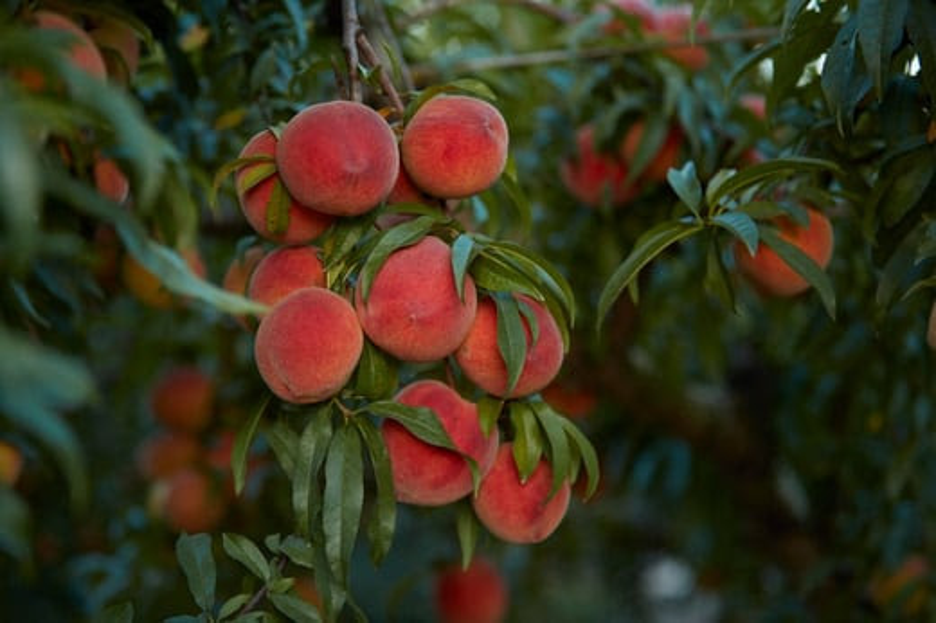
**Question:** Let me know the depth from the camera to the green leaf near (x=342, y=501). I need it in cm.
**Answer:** About 96.9 cm.

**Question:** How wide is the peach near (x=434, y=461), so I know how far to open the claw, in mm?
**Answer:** About 72 mm.

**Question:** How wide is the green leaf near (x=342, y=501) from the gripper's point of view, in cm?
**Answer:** About 2.1 cm.

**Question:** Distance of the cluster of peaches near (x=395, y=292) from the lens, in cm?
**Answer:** About 96.7 cm.

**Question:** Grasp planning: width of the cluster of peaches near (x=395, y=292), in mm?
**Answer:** About 182 mm.

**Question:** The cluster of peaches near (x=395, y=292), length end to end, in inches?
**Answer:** About 11.0 in.

